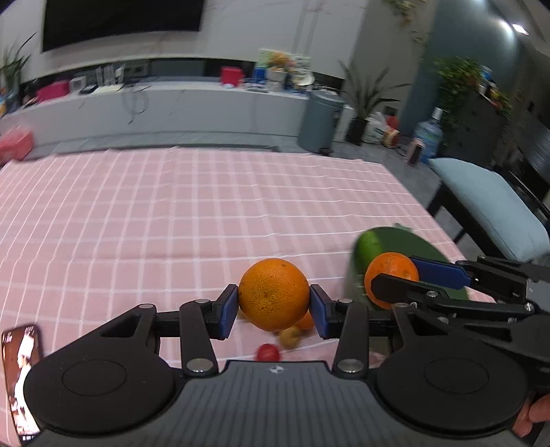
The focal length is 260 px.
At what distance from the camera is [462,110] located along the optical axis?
1.882 m

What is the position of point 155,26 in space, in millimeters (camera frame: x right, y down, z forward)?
(-753, -1262, 1093)

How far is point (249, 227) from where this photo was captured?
1.333 feet

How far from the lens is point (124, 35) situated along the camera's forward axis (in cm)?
109.9

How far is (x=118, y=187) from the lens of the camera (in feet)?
1.356

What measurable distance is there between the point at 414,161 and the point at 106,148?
2323 millimetres

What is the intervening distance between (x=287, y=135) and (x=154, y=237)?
1589 mm

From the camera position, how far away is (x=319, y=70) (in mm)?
1697

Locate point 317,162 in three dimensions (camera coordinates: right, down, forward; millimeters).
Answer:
(106, -169, 634)

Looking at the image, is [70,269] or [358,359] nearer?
[358,359]

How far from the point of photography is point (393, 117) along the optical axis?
207.2cm

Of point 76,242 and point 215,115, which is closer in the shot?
point 76,242

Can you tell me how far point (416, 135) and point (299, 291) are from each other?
2472 mm

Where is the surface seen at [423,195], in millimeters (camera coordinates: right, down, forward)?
(1060, -240, 1628)

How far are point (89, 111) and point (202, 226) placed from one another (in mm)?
1533

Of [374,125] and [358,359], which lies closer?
[358,359]

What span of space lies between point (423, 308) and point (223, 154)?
540mm

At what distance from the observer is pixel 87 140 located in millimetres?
1288

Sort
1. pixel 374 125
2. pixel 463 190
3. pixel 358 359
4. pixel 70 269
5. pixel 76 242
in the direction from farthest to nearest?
pixel 374 125 → pixel 463 190 → pixel 76 242 → pixel 70 269 → pixel 358 359

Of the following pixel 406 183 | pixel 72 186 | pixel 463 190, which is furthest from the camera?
pixel 406 183

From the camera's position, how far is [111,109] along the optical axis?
4.065ft

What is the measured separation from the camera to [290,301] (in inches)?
5.44

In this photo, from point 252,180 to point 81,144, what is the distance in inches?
58.65
